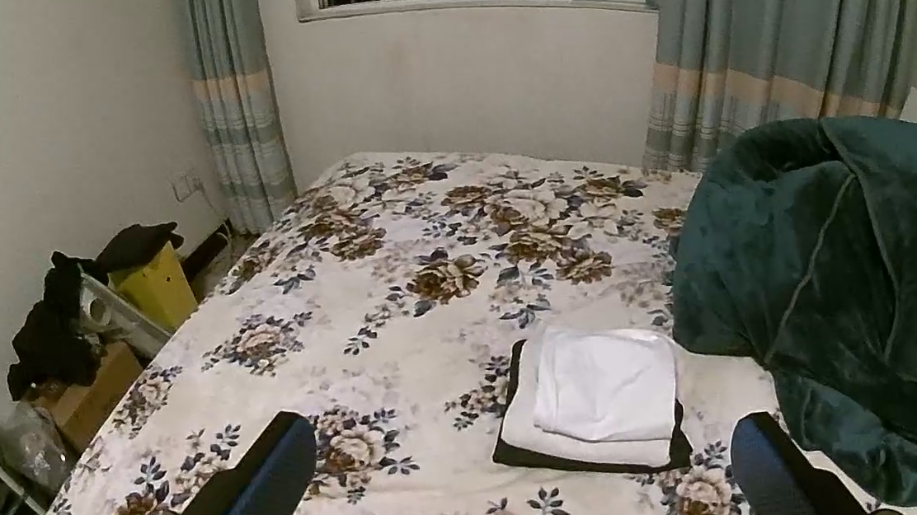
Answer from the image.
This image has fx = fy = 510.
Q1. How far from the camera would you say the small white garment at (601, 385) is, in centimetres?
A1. 76.4 centimetres.

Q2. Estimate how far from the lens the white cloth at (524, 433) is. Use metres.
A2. 0.733 metres.

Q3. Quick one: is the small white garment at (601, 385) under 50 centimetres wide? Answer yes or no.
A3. Yes.

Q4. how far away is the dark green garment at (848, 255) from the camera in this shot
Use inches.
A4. 33.6 inches.

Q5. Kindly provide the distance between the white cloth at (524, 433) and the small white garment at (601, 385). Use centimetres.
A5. 14.2 centimetres.

